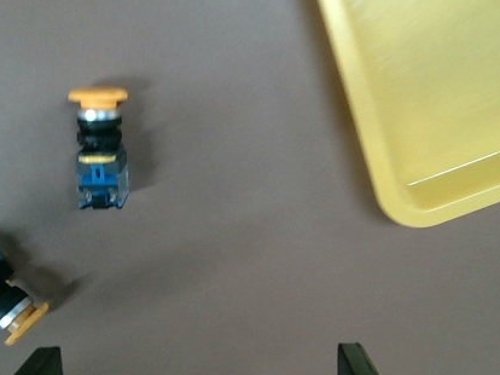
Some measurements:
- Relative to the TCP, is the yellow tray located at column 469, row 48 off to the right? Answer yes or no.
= yes
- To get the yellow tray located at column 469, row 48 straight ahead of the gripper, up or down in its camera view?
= up
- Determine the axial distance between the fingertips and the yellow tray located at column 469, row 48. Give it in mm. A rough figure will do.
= 184
